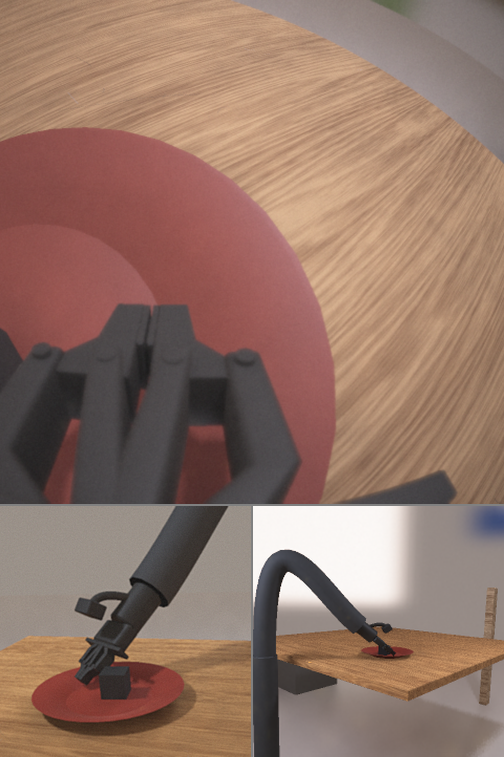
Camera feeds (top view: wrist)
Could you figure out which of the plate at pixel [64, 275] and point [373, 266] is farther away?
point [373, 266]
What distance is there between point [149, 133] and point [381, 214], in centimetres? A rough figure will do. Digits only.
12
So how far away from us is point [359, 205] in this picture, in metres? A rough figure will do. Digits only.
0.15
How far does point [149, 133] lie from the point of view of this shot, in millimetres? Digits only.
159
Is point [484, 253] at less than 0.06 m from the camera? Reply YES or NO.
NO
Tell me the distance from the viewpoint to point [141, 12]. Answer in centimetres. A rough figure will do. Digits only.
27
